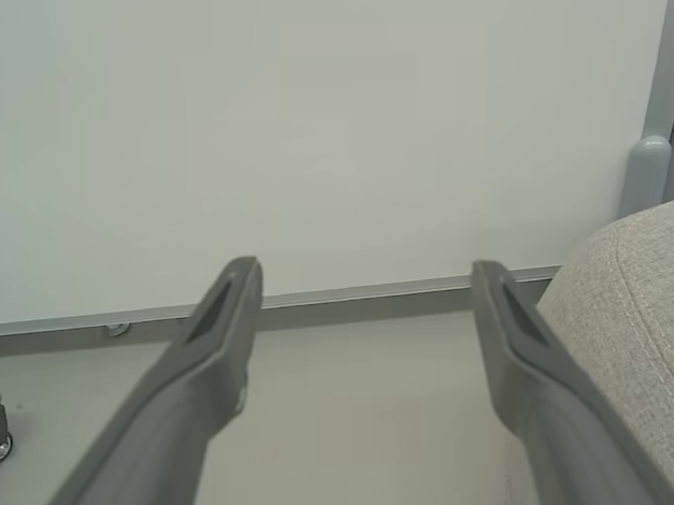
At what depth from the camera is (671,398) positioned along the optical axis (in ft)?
0.66

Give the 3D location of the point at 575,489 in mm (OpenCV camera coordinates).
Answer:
(30, 30, 66)

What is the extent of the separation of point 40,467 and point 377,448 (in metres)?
0.38

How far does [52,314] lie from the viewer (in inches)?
26.39

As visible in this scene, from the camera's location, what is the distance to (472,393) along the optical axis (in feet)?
1.92

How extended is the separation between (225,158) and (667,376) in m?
0.43

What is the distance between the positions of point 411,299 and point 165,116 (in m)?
0.39

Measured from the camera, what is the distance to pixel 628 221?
289 mm

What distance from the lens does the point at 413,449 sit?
0.55m

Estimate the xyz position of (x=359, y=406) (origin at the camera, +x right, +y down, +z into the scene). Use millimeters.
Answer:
(26, 172, 598)

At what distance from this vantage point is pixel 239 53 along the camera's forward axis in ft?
1.52

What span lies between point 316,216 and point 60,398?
0.41 metres

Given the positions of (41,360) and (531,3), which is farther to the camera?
(41,360)

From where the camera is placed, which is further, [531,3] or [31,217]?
[31,217]

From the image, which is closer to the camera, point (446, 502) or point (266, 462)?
point (446, 502)

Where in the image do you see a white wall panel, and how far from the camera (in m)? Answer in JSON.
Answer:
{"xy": [197, 60], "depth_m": 0.468}

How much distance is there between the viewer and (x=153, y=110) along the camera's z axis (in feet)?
1.63

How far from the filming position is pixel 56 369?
719mm
